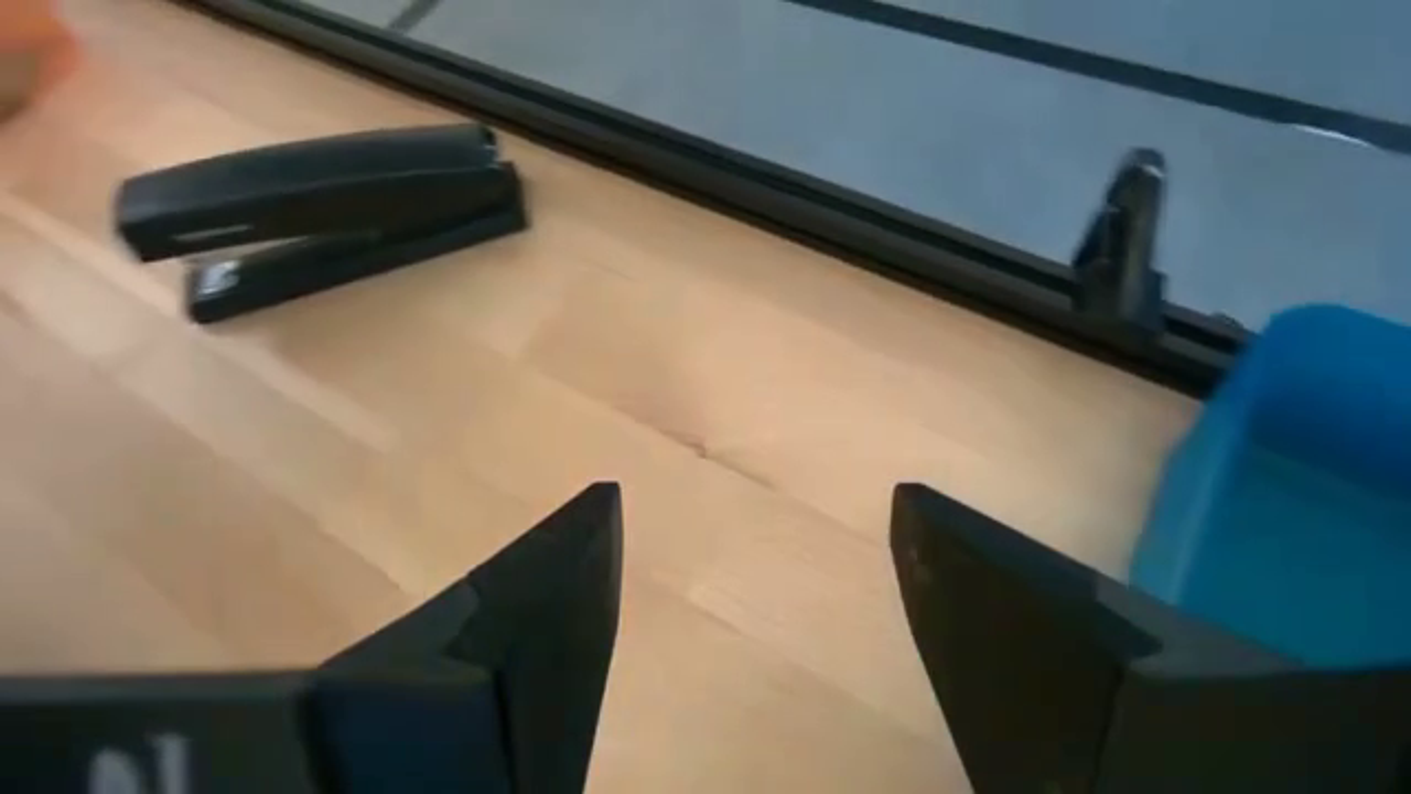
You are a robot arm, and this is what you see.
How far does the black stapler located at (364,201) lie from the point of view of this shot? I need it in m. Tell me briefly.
Looking through the camera, the black stapler located at (364,201) is about 0.289m away.
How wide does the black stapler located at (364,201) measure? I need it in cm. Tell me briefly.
The real width of the black stapler located at (364,201) is roughly 5.9cm.
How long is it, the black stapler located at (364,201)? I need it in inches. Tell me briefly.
The actual length of the black stapler located at (364,201) is close to 5.9in.
